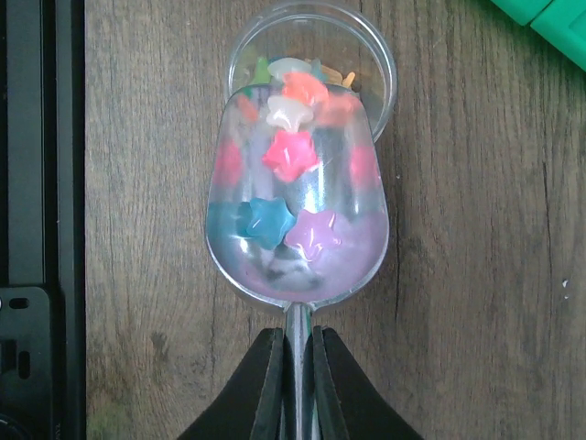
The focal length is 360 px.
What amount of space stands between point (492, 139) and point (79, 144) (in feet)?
0.876

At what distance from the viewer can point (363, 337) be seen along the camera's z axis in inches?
8.93

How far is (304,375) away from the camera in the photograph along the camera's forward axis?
0.270ft

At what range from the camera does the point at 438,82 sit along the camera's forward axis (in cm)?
23.6

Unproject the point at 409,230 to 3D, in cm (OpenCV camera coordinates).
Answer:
(7.7, 0.7, 23.1)

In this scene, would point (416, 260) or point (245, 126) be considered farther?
point (416, 260)

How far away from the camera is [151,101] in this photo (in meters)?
0.224

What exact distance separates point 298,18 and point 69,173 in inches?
6.46

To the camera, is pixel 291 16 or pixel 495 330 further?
pixel 495 330

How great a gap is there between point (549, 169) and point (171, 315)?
0.266 meters

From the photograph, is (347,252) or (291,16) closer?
(347,252)

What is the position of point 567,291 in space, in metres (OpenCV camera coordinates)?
(0.184, 0.047, 0.236)

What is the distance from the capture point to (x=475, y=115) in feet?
0.776

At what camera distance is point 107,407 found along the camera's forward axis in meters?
0.216

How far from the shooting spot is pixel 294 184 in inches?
4.72

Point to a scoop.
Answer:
[298, 211]

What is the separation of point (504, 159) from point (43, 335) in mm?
308

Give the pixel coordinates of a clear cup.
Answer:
[383,73]

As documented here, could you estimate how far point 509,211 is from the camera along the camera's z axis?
0.236 metres
